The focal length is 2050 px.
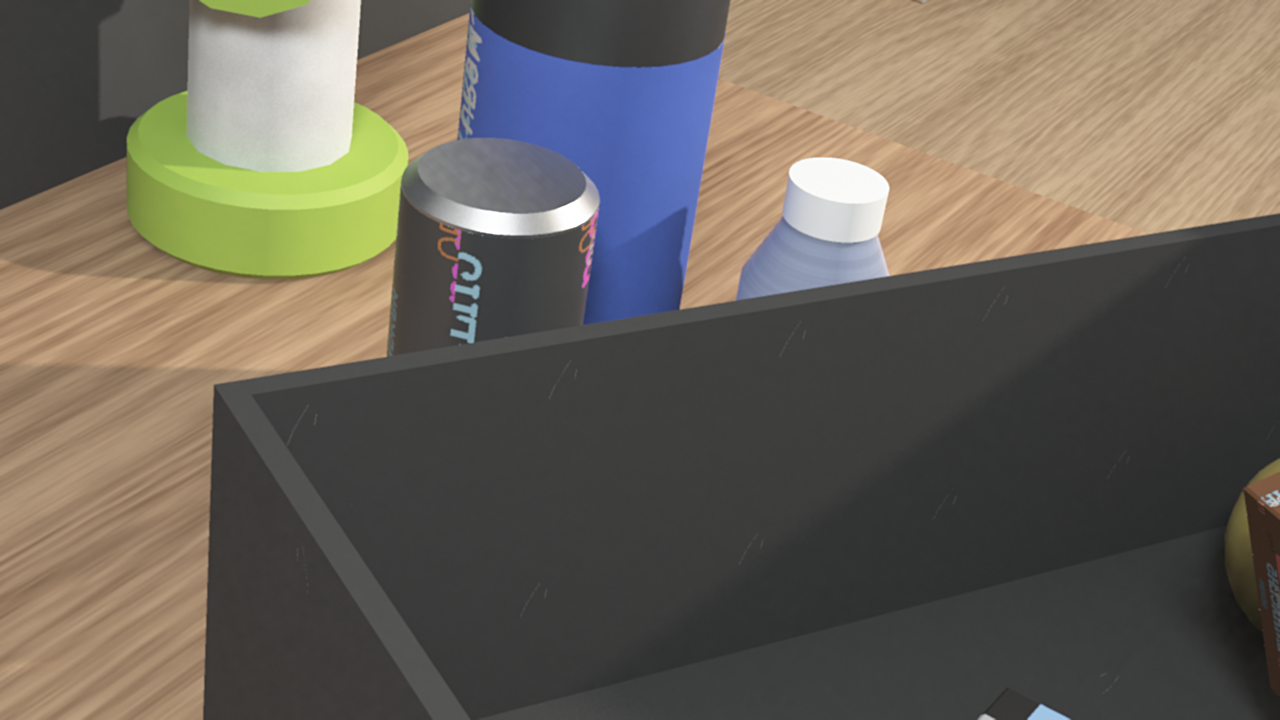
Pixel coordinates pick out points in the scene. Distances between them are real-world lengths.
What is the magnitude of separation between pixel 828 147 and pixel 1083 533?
0.31m

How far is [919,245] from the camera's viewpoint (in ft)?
2.77

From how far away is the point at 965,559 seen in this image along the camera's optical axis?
62.5 cm

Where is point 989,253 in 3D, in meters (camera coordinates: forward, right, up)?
(0.846, 0.145, 0.044)

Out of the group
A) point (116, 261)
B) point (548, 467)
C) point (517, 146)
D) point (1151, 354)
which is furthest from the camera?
point (116, 261)

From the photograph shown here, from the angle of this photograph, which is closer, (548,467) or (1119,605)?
(548,467)

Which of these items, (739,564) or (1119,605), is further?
(1119,605)

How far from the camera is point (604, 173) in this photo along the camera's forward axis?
1.942 ft

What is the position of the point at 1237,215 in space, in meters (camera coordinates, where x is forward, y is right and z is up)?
(2.962, 0.865, 0.209)

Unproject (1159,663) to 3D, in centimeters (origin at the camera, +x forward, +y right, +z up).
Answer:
(61.6, 15.6, -9.1)

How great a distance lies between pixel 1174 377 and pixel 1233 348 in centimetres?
2.3

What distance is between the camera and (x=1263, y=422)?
2.185 ft

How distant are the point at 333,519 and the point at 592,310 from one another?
0.20 metres

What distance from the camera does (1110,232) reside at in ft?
2.89

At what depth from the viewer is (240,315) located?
724 millimetres

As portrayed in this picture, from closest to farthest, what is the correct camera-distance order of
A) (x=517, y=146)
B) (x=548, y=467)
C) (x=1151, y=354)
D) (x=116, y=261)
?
1. (x=548, y=467)
2. (x=517, y=146)
3. (x=1151, y=354)
4. (x=116, y=261)

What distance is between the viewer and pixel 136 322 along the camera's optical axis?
71.0 cm

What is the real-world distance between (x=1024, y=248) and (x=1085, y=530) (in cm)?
23.1

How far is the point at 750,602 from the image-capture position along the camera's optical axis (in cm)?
58.5

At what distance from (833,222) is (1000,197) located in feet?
1.03

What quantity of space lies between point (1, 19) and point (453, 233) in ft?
0.94

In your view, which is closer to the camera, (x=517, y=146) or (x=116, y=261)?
(x=517, y=146)

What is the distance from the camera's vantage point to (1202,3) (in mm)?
3754
